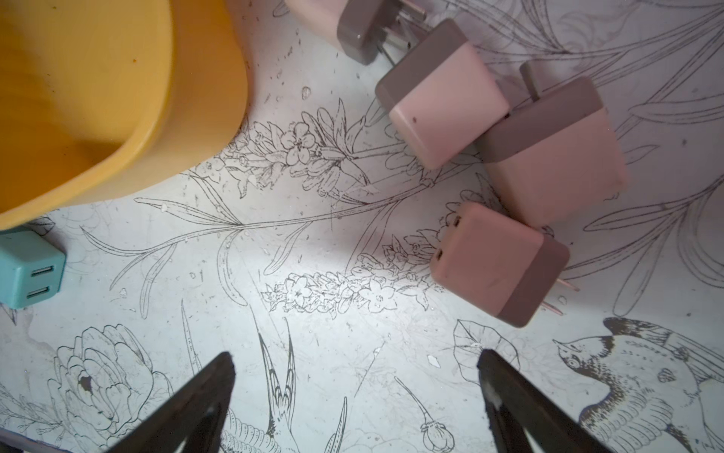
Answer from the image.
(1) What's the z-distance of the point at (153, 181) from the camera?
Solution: 6 in
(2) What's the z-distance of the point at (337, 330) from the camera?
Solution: 6 in
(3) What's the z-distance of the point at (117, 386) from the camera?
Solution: 8 in
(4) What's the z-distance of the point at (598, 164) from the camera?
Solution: 4 in
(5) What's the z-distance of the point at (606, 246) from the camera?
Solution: 5 in
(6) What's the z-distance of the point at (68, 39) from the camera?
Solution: 7 in
